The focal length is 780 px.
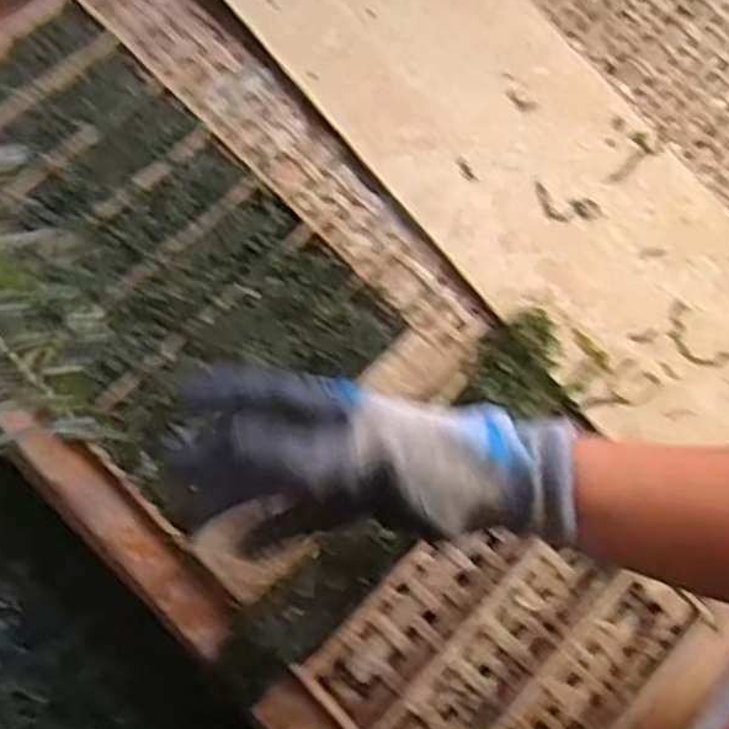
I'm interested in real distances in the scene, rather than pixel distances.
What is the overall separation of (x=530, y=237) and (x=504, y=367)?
12.1 centimetres

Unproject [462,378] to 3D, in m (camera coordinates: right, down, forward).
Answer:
(0.074, 0.010, 0.589)

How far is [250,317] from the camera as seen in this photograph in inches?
23.86

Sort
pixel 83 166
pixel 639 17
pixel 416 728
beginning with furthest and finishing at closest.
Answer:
pixel 639 17
pixel 83 166
pixel 416 728

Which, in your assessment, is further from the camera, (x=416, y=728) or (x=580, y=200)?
(x=580, y=200)

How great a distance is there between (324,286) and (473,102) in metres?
0.223

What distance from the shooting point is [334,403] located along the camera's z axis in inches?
15.66

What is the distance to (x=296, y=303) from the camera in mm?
609

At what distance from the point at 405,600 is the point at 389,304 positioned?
0.221 metres

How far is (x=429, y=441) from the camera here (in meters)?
0.370

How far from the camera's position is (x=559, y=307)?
62.9cm

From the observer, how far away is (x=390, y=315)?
615mm

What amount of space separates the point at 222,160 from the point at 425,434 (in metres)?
0.360

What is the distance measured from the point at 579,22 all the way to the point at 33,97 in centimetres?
49.9

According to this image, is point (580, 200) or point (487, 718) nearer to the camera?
point (487, 718)

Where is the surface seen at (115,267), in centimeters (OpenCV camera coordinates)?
(-18.8, -7.5, 61.0)

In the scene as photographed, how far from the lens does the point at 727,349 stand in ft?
2.072

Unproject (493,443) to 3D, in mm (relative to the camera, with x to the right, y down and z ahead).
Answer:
(62, 38, 376)

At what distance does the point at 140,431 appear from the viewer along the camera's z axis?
1.914 feet

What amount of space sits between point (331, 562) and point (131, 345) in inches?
8.60

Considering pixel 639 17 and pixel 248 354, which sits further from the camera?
pixel 639 17

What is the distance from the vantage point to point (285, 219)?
626 millimetres

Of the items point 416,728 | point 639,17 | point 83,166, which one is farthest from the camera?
point 639,17
